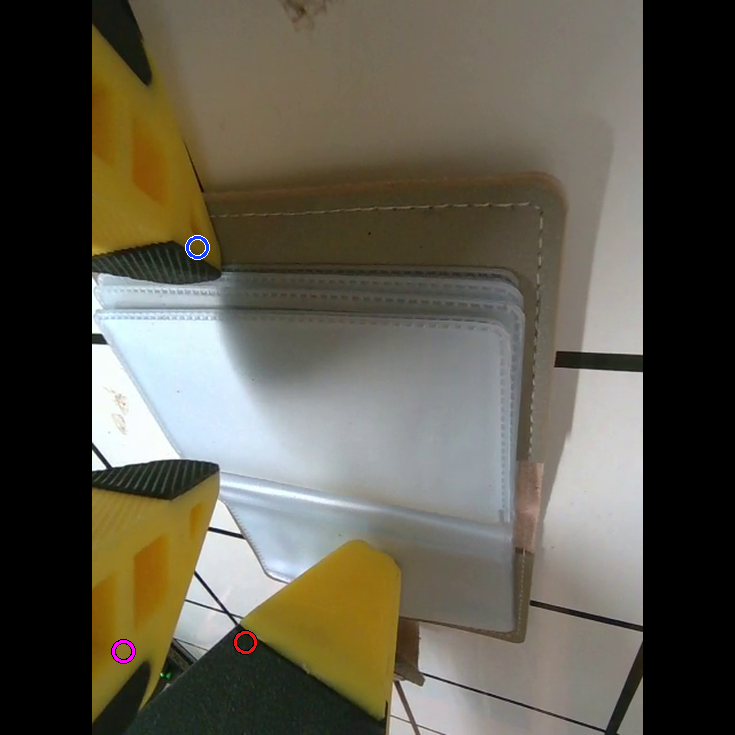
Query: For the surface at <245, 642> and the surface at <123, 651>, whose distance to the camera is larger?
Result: That's the surface at <245, 642>.
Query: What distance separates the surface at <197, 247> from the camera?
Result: Estimated at 78 millimetres.
